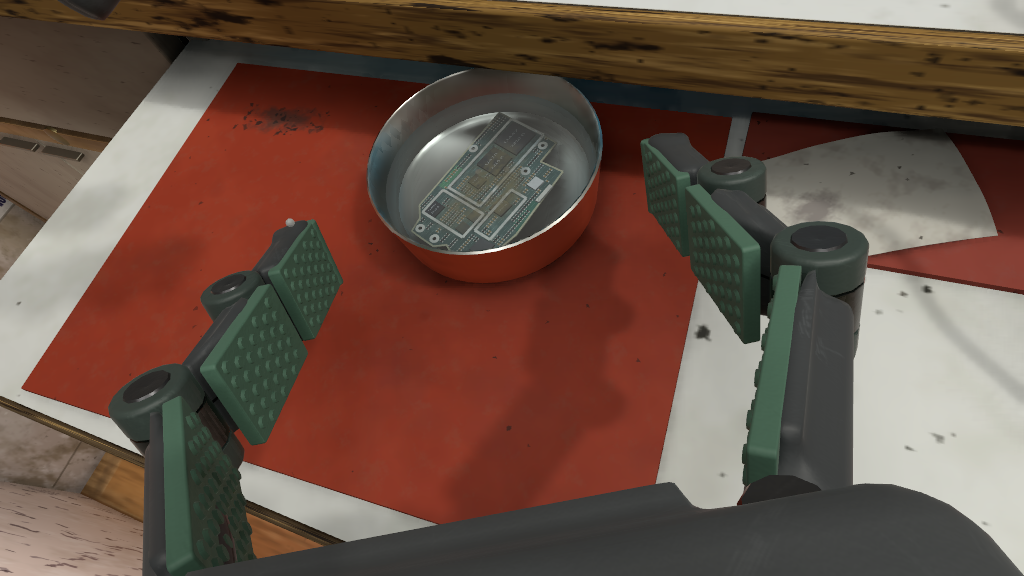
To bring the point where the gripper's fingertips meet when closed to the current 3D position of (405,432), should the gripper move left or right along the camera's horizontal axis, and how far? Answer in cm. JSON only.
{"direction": "left", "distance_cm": 2.9}

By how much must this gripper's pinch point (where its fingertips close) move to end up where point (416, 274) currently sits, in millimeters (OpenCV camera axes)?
(-30, 11, 59)

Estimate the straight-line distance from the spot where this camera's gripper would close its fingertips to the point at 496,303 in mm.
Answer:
52

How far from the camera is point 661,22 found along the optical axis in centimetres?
16.7

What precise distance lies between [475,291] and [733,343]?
0.10 m

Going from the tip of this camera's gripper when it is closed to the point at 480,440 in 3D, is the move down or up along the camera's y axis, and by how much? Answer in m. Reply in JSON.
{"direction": "down", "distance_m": 0.070}

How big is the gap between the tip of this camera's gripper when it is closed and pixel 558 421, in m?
0.07

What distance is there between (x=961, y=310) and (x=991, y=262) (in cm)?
2.1

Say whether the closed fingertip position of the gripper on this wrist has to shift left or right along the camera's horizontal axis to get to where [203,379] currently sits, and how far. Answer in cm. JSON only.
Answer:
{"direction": "left", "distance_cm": 6.0}

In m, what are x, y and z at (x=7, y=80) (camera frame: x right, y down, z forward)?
(-0.396, -0.163, 0.438)

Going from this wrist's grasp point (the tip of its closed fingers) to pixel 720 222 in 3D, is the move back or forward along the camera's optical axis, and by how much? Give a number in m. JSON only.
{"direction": "back", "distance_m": 0.052}

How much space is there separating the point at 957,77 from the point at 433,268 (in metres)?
0.17

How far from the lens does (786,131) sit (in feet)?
0.75

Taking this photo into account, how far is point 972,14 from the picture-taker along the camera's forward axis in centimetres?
14.7

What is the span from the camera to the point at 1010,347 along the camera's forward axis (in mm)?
178

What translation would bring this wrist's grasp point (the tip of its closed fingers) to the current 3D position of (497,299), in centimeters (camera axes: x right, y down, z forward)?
(0.3, 2.1, 4.7)

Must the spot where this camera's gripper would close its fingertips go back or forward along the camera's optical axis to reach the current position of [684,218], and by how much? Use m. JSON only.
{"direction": "back", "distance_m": 0.022}

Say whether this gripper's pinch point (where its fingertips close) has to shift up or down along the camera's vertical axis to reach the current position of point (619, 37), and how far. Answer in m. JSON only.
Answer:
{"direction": "up", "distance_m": 0.062}

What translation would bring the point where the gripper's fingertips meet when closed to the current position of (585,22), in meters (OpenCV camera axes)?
(0.032, -0.066, 0.005)

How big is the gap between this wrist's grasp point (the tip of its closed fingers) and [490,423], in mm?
69
